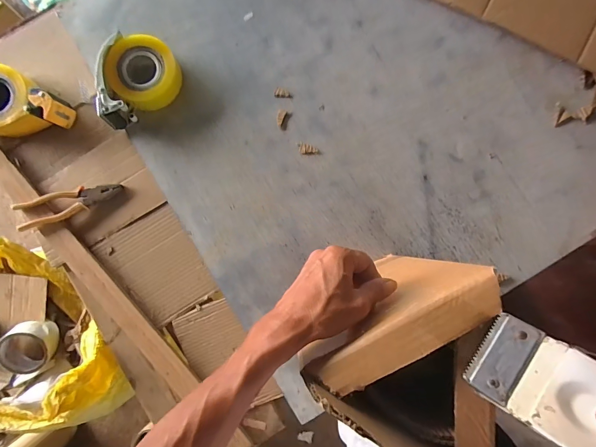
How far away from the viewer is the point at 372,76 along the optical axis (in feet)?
2.156

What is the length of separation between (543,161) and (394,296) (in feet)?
1.632

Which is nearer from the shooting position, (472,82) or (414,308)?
(414,308)

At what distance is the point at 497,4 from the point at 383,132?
32.2 cm

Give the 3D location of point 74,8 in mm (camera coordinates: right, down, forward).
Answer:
(-434, -418, 652)

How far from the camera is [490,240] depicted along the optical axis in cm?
62.8

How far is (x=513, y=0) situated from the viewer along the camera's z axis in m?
0.635

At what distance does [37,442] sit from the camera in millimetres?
1068

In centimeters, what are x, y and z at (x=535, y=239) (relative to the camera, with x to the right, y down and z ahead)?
(44.4, 2.9, 62.7)

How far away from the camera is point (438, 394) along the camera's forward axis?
31.5cm

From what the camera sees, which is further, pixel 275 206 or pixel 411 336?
pixel 275 206

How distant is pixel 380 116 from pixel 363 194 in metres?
0.154

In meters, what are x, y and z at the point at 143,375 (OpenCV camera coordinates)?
(-0.290, 0.284, 0.630)

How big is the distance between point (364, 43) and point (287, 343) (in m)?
0.606

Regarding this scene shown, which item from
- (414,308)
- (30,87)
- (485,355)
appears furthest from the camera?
(30,87)

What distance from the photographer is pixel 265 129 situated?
0.645m

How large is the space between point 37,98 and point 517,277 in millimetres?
918

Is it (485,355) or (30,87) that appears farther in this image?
(30,87)

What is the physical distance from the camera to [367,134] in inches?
25.26

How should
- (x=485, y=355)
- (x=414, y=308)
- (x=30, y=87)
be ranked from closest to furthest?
(x=485, y=355), (x=414, y=308), (x=30, y=87)

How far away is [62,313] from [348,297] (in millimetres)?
646

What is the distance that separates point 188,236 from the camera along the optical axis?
63.1cm

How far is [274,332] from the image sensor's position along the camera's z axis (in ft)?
0.969
